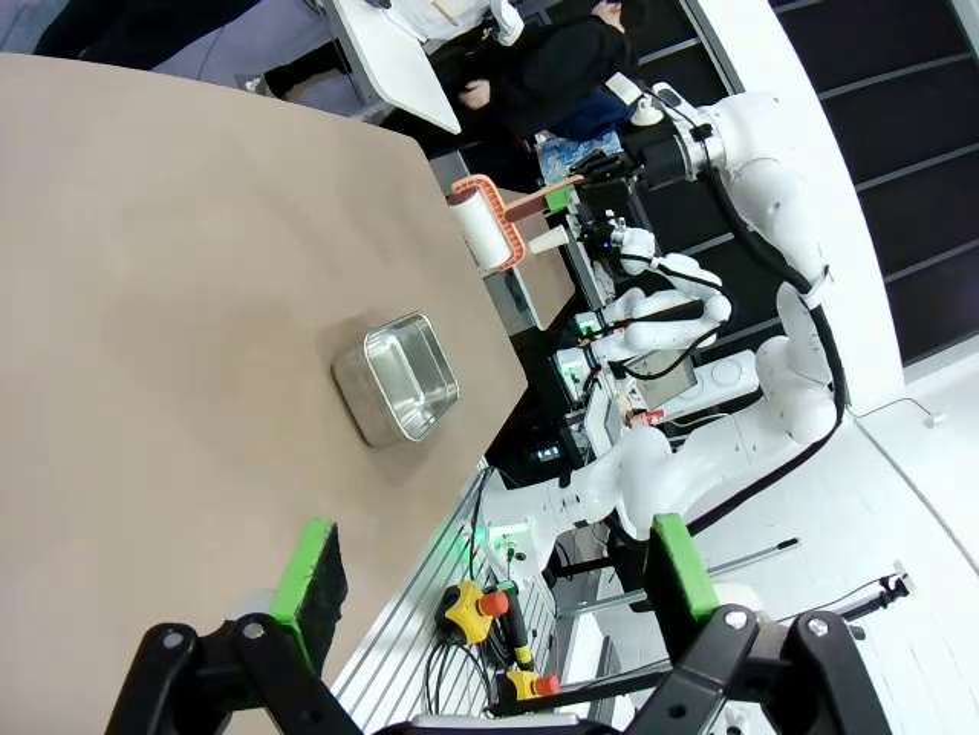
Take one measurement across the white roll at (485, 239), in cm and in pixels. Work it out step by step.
True size ≈ 9.8 cm
Edges: (465, 196), (498, 266)
Size in the image = √((498 − 465)² + (266 − 196)²) = 77 px
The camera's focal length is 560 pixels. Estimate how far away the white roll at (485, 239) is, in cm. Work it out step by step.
Distance = focal length × true size / size in the image = 560 × 9.8 / 77 = 71.3 cm
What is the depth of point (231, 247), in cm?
48.9
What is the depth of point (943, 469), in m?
2.874
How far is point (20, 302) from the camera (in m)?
0.268
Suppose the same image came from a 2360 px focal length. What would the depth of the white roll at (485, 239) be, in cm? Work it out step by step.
Distance = focal length × true size / size in the image = 2360 × 9.8 / 77 = 300.4 cm
